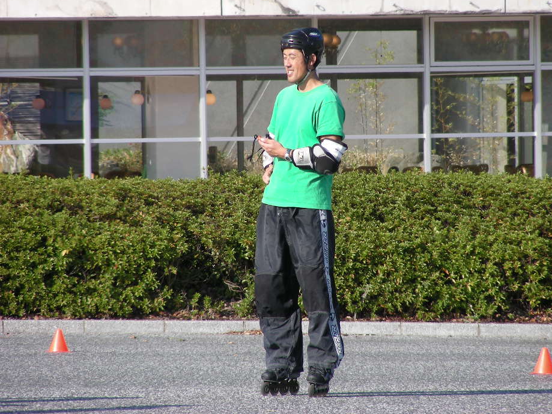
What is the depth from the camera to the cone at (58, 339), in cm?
4060.0
